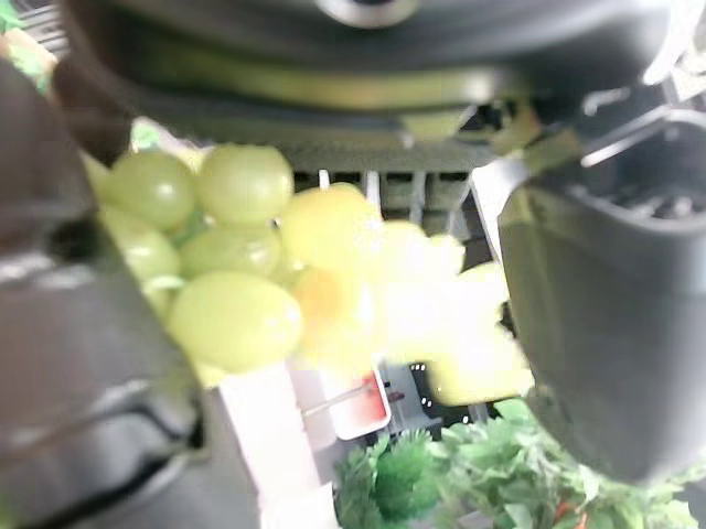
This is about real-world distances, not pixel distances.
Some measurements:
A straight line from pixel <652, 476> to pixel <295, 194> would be 104mm long.
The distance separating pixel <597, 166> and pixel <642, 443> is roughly 61mm.
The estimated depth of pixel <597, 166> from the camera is 55mm.
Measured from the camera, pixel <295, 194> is 82mm away.
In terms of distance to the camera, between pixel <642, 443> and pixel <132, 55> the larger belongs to pixel <642, 443>.
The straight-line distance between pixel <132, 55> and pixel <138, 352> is 50mm.
